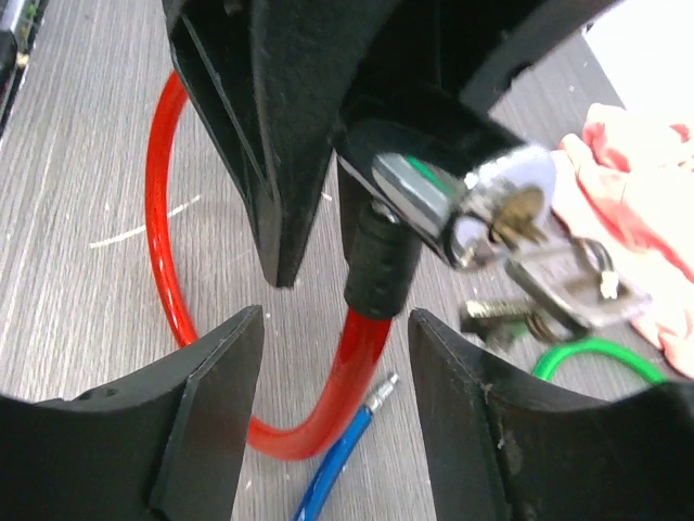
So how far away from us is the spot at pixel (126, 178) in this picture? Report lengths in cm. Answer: About 29.5 centimetres.
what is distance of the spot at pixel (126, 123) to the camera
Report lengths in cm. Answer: Looks like 31.7 centimetres.
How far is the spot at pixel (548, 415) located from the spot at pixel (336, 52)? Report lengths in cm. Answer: It comes to 6.3 centimetres.
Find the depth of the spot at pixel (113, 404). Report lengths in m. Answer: About 0.064 metres.
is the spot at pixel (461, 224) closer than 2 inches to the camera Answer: no
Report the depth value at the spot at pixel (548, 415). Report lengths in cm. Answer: The depth is 5.2 centimetres.
